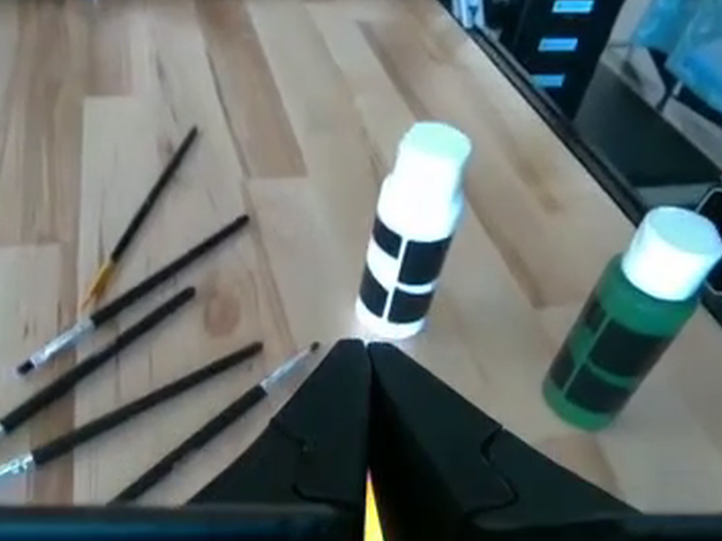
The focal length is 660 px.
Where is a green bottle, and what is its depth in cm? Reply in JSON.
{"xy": [641, 304], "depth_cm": 23.3}
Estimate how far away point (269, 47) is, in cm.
51.4
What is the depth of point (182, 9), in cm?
55.0
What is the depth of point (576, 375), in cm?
26.7
